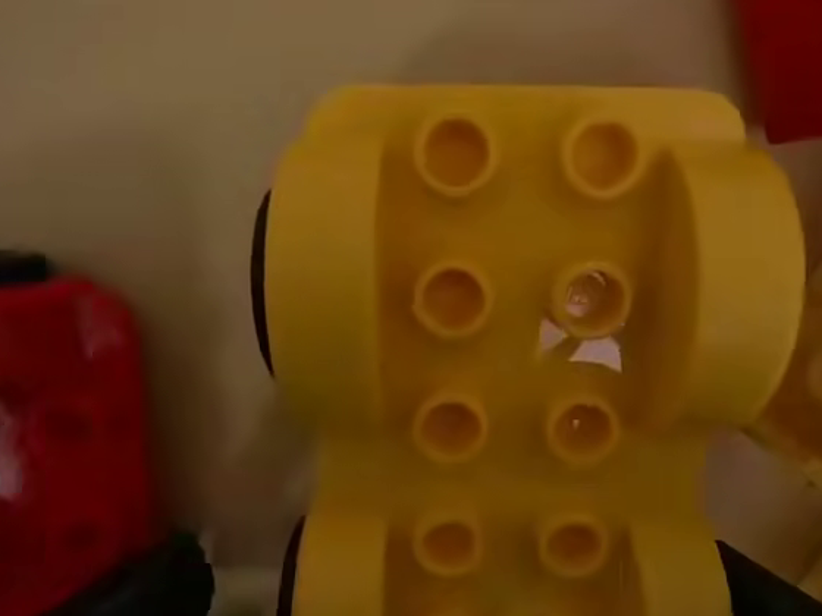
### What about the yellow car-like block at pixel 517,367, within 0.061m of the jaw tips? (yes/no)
yes

